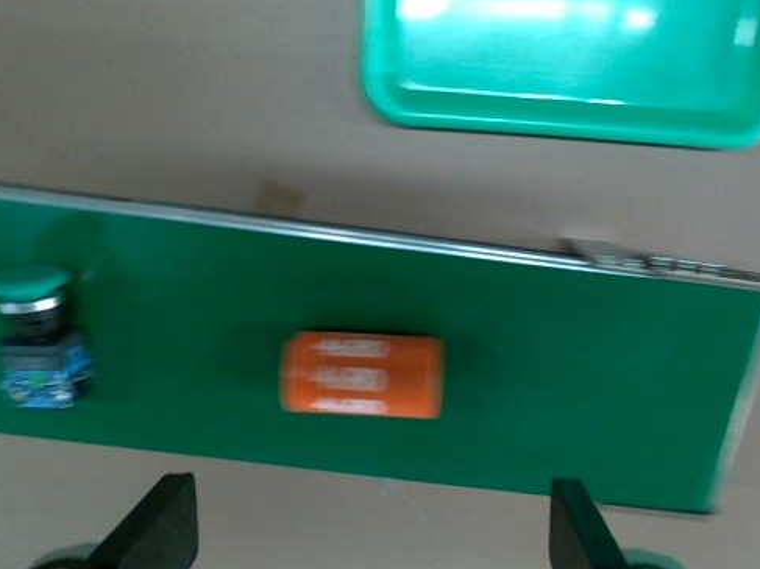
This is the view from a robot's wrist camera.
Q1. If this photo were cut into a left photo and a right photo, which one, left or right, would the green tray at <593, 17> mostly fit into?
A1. Right

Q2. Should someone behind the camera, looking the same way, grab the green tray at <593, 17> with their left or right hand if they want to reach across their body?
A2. Left

